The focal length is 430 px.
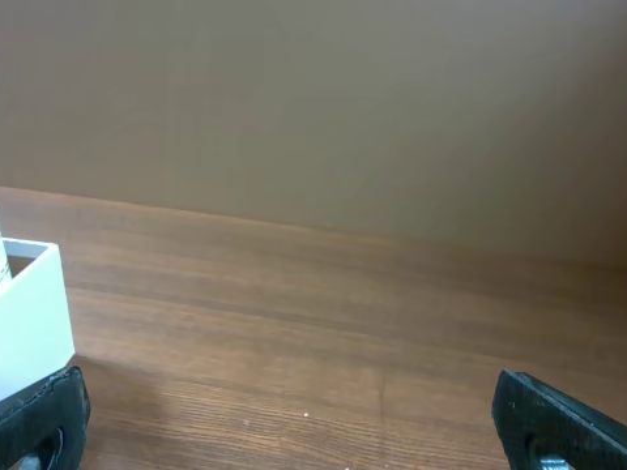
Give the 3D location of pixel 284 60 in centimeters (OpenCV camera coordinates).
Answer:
(-3.7, -22.1, 53.3)

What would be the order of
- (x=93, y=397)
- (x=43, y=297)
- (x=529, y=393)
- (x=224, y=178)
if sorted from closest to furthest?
1. (x=529, y=393)
2. (x=43, y=297)
3. (x=93, y=397)
4. (x=224, y=178)

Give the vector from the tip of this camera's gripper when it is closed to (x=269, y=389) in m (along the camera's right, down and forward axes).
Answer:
(-0.033, 0.090, 0.246)

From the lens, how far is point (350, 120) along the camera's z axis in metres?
0.564

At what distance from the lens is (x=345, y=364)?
380 mm

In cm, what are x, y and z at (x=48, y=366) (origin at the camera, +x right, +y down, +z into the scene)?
(-19.7, 9.8, 30.8)

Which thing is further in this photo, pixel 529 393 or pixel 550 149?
pixel 550 149

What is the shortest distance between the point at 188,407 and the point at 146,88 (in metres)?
0.424

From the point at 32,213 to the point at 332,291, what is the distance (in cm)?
42.1

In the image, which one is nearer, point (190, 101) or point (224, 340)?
point (224, 340)

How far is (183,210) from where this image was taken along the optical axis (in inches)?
24.90

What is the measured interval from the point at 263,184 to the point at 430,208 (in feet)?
0.797

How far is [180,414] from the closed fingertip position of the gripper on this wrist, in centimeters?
25.3

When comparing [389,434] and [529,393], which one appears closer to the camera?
[529,393]

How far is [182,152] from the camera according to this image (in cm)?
59.3

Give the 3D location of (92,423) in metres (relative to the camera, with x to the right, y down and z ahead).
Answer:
(-0.155, 0.132, 0.290)

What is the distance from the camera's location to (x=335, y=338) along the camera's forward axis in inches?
16.14

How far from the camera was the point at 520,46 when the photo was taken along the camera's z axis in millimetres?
515

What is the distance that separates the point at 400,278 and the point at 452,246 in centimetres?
15.0

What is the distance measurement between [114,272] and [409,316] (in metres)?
0.328

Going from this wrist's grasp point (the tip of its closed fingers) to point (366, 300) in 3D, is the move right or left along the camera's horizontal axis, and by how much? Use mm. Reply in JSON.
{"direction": "right", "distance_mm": 62}

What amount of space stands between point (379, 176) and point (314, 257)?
0.150 meters

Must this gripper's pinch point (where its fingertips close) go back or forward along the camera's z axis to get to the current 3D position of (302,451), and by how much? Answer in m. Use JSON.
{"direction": "forward", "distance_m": 0.200}

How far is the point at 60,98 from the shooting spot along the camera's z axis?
0.565 metres

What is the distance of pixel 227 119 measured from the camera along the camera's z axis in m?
0.569

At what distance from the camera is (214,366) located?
35.6cm

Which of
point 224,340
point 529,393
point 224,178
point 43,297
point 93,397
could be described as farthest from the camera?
point 224,178
